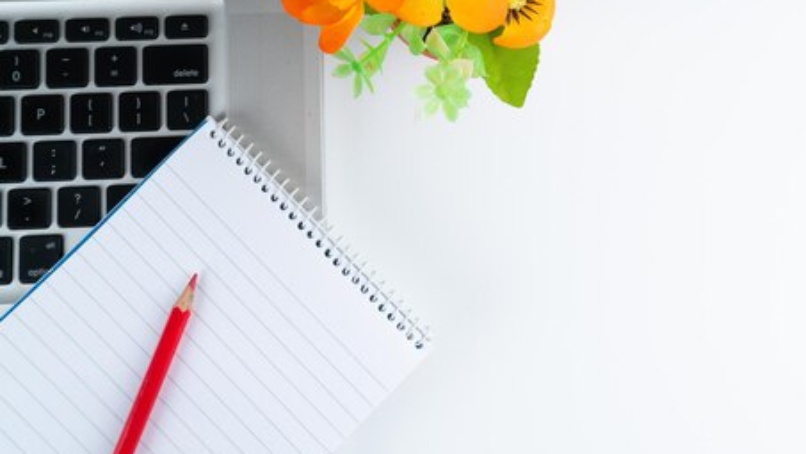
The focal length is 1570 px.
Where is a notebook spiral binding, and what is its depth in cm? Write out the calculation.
Location: (317, 230)
Edges: (217, 127), (426, 344)
Size in the image = √((426 - 217)² + (344 - 127)²) = 301 px
True size ≈ 11.7 cm
Depth = focal length × true size / size in the image = 1570 × 11.7 / 301 = 61.0 cm
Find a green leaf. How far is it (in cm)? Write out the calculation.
Location: (507, 68)
Edges: (481, 34), (525, 102)
Size in the image = √((525 - 481)² + (102 - 34)²) = 81 px
True size ≈ 3.0 cm
Depth = focal length × true size / size in the image = 1570 × 3.0 / 81 = 58.1 cm
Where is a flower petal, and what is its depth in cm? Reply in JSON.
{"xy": [531, 24], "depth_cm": 56.3}
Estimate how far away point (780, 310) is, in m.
0.641
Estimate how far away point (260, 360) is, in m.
0.605
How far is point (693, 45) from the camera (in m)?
0.650
